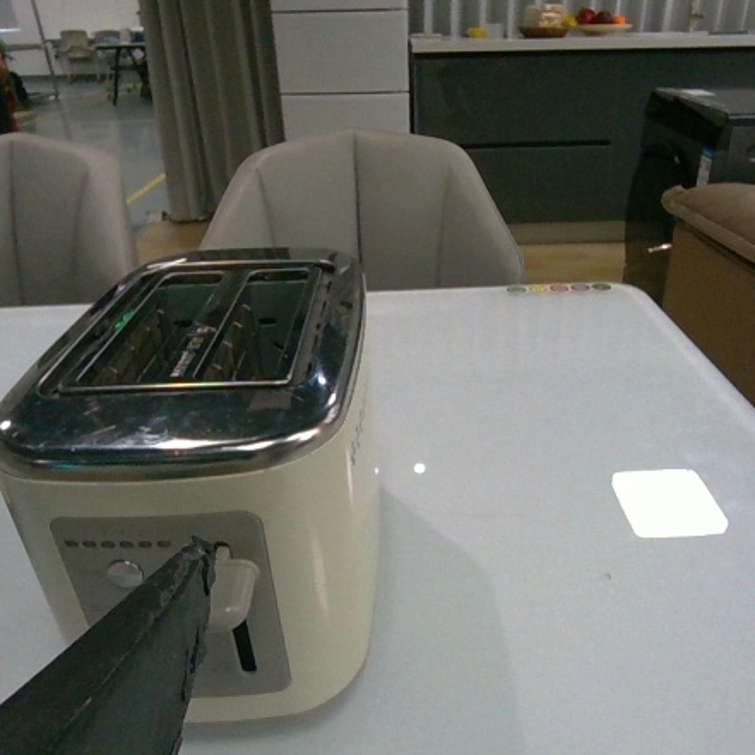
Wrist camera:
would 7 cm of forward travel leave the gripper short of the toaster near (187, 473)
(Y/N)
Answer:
Y
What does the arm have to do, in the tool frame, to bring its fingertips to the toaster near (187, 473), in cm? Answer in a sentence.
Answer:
The gripper should go 9.2 cm to the left, 8.3 cm down and 13.0 cm forward.
